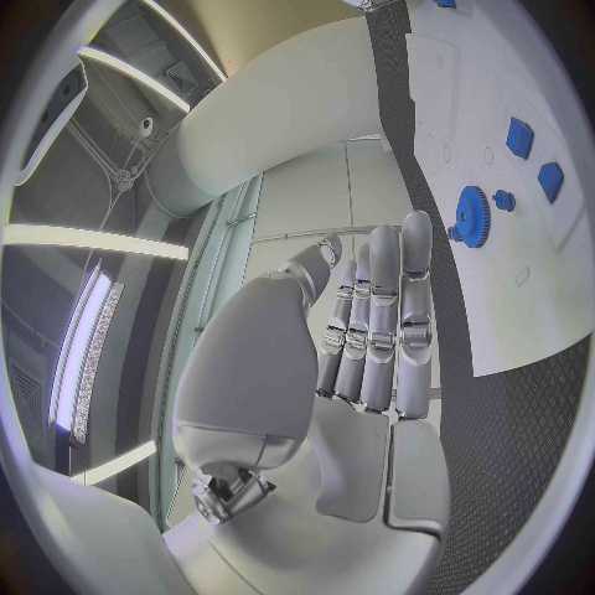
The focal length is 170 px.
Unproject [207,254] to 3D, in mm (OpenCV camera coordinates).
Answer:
(-1004, -381, 1635)

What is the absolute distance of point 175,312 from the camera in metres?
1.331

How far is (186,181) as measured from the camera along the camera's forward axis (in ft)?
4.122

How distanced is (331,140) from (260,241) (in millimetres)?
869

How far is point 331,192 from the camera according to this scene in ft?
4.119

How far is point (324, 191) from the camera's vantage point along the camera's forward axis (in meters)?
1.288

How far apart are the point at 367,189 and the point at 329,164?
1.510 ft

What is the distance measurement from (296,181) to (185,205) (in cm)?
121.6

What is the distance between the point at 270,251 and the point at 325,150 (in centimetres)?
101.2

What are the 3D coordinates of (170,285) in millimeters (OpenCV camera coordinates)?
(-1345, -108, 1437)

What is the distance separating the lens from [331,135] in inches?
39.94

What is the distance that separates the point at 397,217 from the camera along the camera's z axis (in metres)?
1.006

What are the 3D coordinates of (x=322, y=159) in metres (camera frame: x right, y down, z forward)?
(0.215, -1.081, 1.411)

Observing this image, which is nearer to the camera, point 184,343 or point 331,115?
point 331,115

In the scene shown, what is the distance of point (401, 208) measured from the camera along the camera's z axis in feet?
3.313

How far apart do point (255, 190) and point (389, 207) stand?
4.789 ft

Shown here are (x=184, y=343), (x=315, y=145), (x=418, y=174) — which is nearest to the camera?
(x=418, y=174)

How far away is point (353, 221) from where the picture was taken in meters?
1.117

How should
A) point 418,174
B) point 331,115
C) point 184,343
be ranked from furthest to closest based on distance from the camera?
point 184,343 → point 331,115 → point 418,174

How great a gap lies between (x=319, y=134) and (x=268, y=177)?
797mm

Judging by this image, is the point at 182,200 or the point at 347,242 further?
the point at 182,200

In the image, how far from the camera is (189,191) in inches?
53.16
